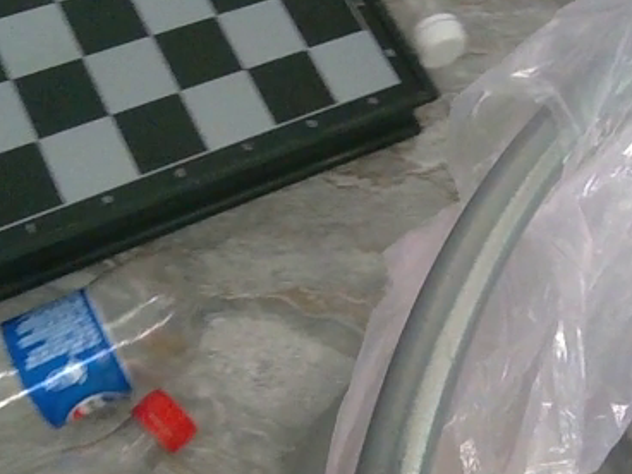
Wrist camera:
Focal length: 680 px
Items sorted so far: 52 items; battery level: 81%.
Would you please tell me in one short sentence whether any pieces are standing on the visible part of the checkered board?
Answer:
No, the visible part of the board is empty.
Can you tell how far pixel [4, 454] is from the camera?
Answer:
13.3 inches.
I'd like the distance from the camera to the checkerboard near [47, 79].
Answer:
14.9 inches.
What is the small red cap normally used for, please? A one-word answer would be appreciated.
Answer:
Sealing
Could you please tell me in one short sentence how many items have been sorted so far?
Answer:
So far, 52 items have been sorted.
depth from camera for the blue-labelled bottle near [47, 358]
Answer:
12.1 inches.
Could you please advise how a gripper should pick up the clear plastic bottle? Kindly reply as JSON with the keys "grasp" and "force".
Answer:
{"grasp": "close the fingers around the sides of the body", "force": "gentle, as thin plastic can crush easily"}
